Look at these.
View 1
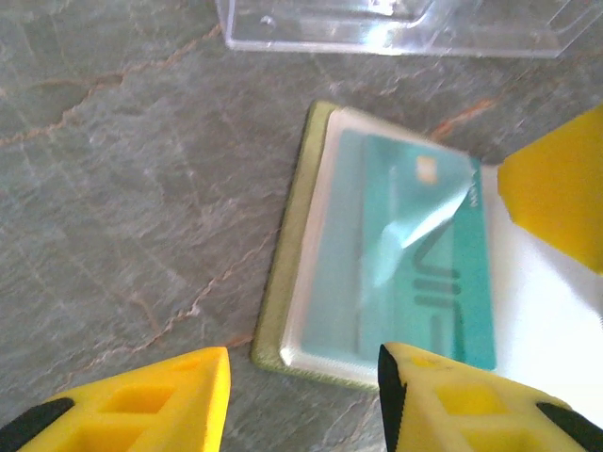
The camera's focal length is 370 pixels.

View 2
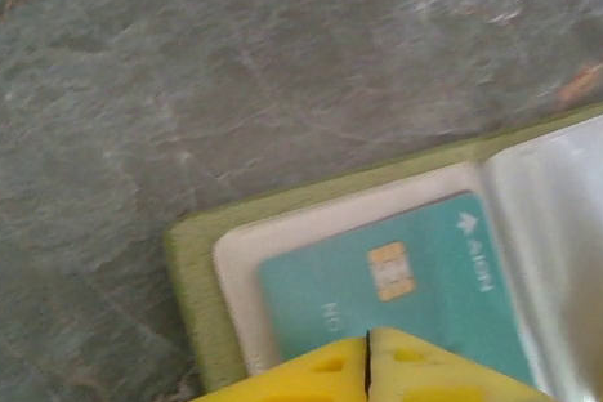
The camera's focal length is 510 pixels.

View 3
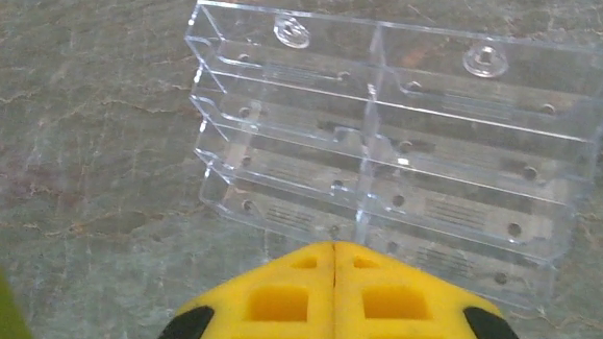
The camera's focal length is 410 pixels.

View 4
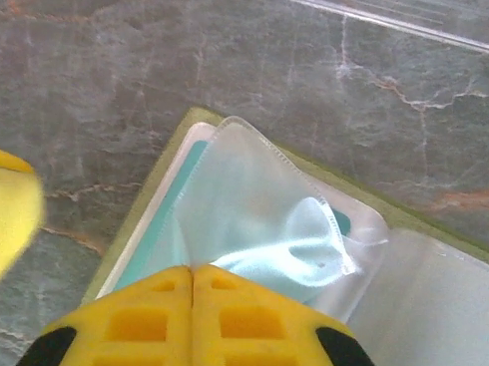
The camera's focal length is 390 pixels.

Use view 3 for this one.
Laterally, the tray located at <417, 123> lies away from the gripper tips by 1.5 inches to the right.
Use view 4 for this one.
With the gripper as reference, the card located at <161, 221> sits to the left.
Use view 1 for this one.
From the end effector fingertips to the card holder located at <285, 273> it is 1.6 inches.
